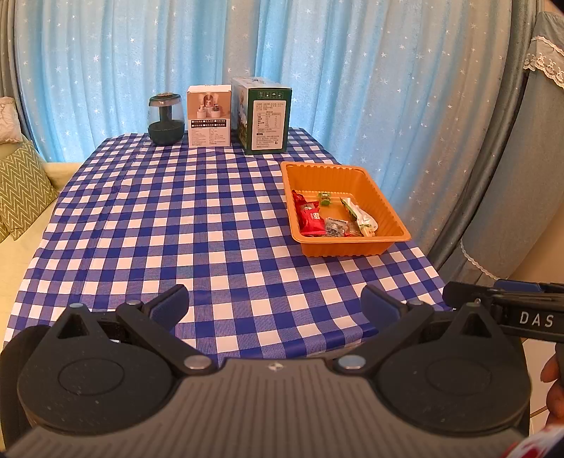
Farther one, the small green sweet seen at column 323, row 197 or the blue-checked table seen at column 176, row 225?
the small green sweet

What depth would a depth sensor at the camera report for the red packet seen at column 310, row 219?
47.9 cm

For this image, determine the depth of the orange tray seen at column 391, row 215.
47.7 cm

What depth would a depth sensor at the camera report for the white box seen at column 208, row 116?
73.5 cm

Tell me the distance from the camera to the white-green pouch seen at column 363, row 219.
51.8 cm

